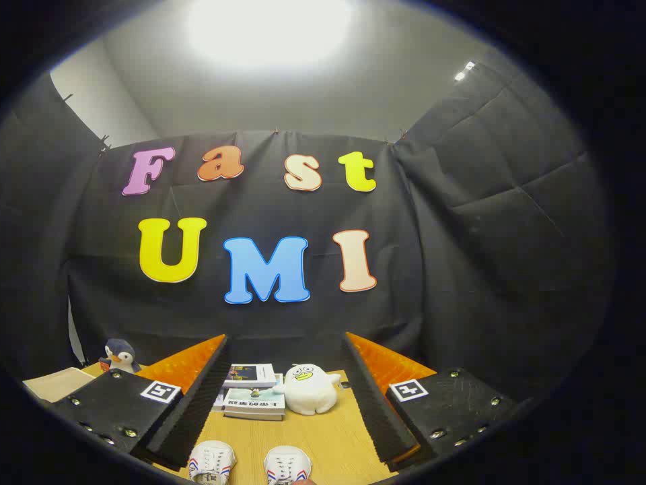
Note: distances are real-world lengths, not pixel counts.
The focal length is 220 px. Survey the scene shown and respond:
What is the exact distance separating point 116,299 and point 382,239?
4.263 ft

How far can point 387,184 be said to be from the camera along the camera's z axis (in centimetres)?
105.8

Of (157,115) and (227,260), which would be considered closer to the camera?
(227,260)

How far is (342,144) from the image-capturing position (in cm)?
114.5

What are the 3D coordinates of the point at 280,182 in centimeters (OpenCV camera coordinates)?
(-19.1, -32.9, 99.8)

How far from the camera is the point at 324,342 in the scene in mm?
865

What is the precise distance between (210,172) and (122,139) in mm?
1509

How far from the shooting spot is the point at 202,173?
92.1cm

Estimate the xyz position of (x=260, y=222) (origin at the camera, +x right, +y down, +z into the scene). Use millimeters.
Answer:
(-267, -101, 928)

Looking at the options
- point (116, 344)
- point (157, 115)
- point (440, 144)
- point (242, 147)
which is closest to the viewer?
point (116, 344)

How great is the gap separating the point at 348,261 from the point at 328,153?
0.665 metres

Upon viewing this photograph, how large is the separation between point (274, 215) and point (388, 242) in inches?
20.97

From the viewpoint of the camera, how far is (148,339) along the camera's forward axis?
26.00 inches

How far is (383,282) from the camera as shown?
938 millimetres

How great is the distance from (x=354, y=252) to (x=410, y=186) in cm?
49.5

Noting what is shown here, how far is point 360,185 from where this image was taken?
1071mm

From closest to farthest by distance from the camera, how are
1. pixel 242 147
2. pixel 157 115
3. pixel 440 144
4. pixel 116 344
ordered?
pixel 116 344 < pixel 440 144 < pixel 242 147 < pixel 157 115

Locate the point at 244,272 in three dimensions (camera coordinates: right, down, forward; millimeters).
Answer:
(-321, 142, 861)

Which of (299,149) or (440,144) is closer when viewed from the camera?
(440,144)

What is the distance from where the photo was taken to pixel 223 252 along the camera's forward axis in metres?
0.862

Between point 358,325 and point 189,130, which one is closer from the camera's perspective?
point 358,325

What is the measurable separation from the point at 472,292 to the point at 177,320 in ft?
3.807

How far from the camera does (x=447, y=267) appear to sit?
773 millimetres
